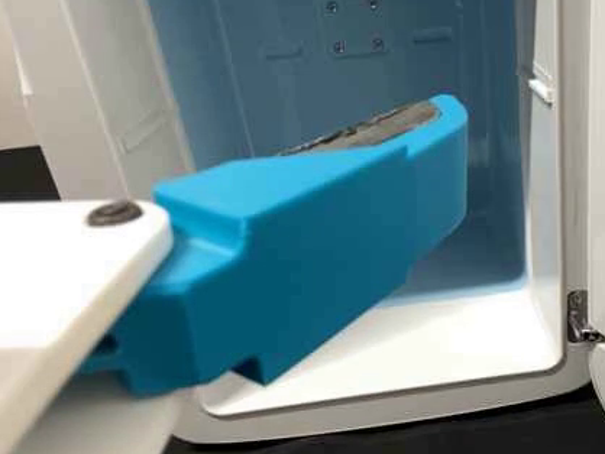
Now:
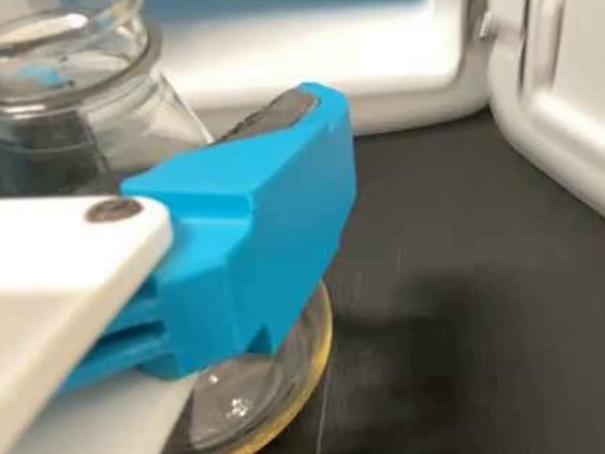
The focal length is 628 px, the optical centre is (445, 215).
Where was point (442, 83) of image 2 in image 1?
[543, 370]
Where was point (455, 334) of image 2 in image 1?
out of view
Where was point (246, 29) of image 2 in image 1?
[369, 311]
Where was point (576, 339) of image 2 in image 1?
out of view
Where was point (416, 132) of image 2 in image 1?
[523, 411]
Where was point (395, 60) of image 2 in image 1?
[501, 343]
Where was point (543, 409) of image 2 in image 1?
out of view
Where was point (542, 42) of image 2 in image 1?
out of view
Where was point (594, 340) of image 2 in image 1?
out of view
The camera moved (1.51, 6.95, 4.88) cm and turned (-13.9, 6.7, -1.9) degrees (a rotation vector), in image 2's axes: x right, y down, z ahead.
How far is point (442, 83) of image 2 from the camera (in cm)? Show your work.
In image 1: (543, 370)
Lens distortion: small
Corrected for the turn = (543, 370) rotated by (13.9, -6.7, 1.9) degrees = (464, 215)
Disparity in y = 215 − 83 = 132 px
Pixels from centre = 215 − 215 = 0 px
Depth = (focal length × move down − pixels from centre × move ahead) / disparity = (628 × 6.95 − 0 × 4.88) / 132 = (4364.6 − 0) / 132 = 4364.6 / 132 = 33.1 cm
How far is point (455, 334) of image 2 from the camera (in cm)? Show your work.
In image 1: out of view, so can't triangulate
Depth by eye ≈ 24.4 cm
